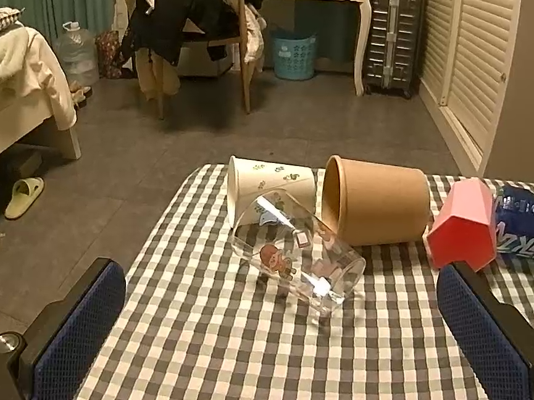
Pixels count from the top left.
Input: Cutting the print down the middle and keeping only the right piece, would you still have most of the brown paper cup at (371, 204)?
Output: yes
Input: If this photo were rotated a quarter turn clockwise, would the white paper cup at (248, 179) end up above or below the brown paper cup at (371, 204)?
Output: above
